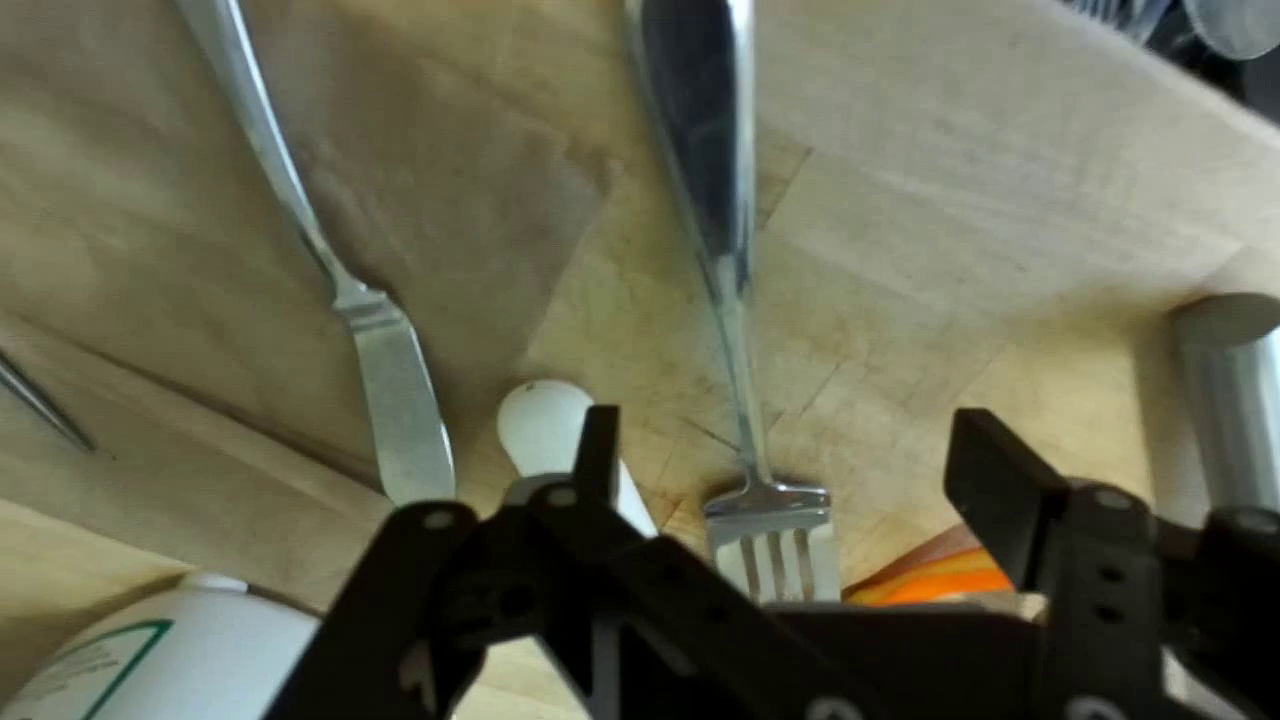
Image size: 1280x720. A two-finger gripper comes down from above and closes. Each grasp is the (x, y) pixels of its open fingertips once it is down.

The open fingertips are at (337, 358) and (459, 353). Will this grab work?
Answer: No

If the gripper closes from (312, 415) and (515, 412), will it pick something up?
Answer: No

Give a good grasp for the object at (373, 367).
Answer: [[364, 448], [477, 426]]

